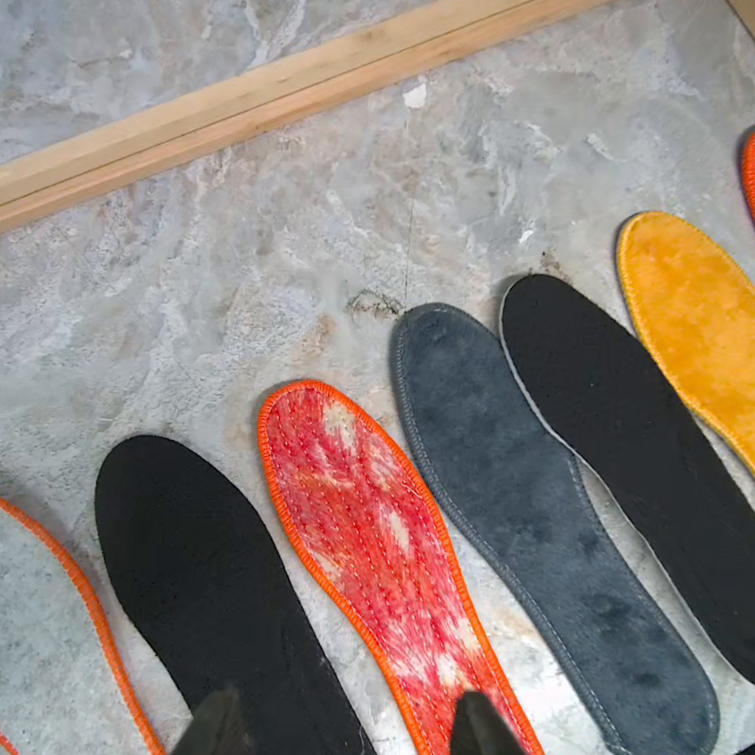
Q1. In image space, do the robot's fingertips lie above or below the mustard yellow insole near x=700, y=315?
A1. Below.

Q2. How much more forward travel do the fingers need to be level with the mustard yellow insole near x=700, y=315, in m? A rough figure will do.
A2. About 0.23 m.

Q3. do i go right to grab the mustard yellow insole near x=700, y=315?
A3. Yes.

